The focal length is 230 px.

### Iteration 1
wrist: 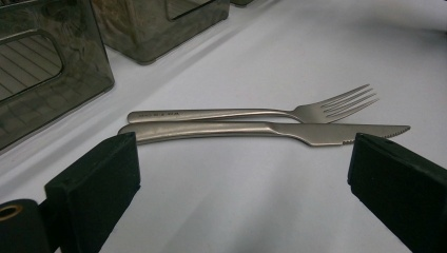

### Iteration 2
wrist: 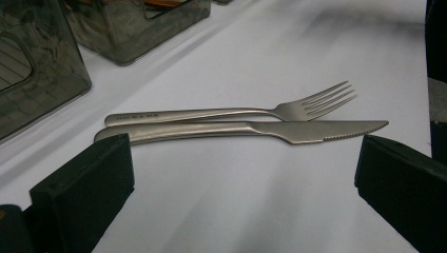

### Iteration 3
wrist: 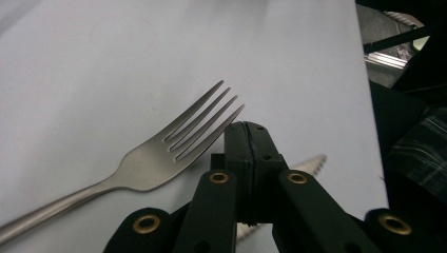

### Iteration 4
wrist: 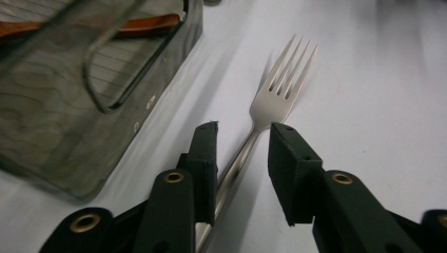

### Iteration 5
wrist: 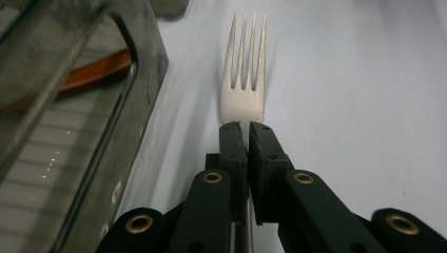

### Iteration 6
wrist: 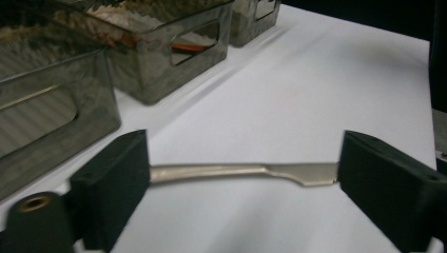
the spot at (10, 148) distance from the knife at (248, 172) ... 19 cm
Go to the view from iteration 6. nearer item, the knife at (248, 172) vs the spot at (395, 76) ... The knife at (248, 172)
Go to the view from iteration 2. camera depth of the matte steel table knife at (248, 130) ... 17 cm
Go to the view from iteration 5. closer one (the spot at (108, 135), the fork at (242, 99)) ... The spot at (108, 135)
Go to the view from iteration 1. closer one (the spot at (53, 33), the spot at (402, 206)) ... The spot at (402, 206)
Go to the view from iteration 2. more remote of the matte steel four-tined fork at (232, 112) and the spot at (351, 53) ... The spot at (351, 53)
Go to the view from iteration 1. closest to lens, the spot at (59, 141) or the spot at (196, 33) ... The spot at (59, 141)
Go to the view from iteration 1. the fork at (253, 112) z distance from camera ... 19 cm
